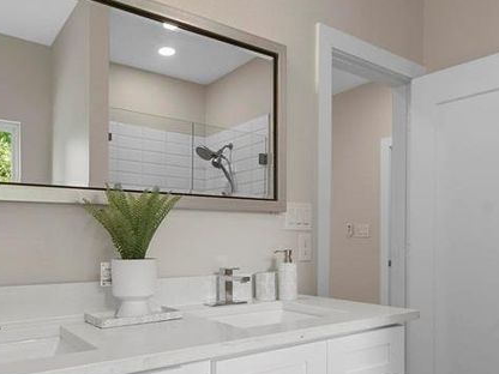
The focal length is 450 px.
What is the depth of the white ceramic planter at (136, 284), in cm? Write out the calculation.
Opposite edges: (133, 259), (133, 317)
Physical size ≈ 16.0 cm
Apparent size = 317 − 259 = 58 px
Distance from the camera = focal length × physical size / apparent size = 450 × 16.0 / 58 = 124.1 cm
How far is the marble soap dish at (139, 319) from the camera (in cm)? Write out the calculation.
Opposite edges: (85, 322), (182, 314)
Physical size ≈ 26.6 cm
Apparent size = √((182 − 85)² + (322 − 314)²) = 97 px
Distance from the camera = focal length × physical size / apparent size = 450 × 26.6 / 97 = 123.4 cm
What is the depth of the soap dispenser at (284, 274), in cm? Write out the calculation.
Opposite edges: (284, 248), (288, 300)
Physical size ≈ 19.8 cm
Apparent size = √((288 − 284)² + (300 − 248)²) = 52 px
Distance from the camera = focal length × physical size / apparent size = 450 × 19.8 / 52 = 171.3 cm
